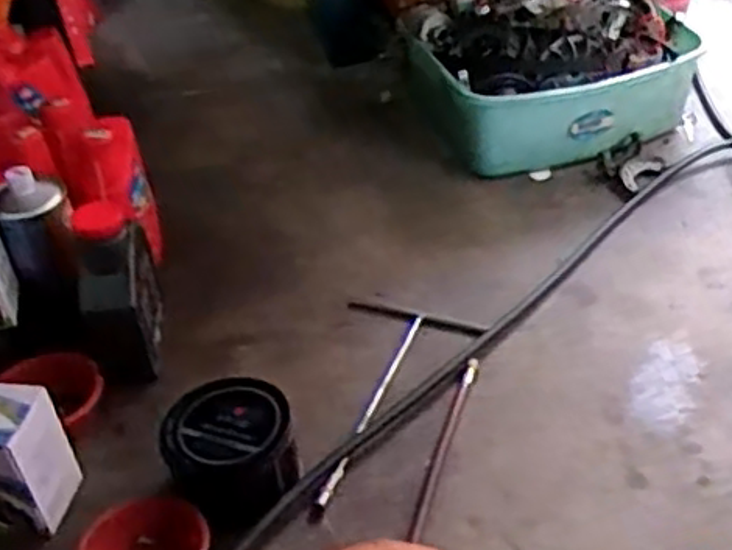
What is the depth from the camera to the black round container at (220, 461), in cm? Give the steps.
Opposite edges: (228, 377), (230, 529)
Real size across the line of sight: about 15.6 cm
Size in pixels = sqrt((230 - 228)^2 + (529 - 377)^2) = 152 px
Focal length: about 910 px
Distance from the camera = focal length * real size / size in pixels = 910 * 15.6 / 152 = 93.4 cm
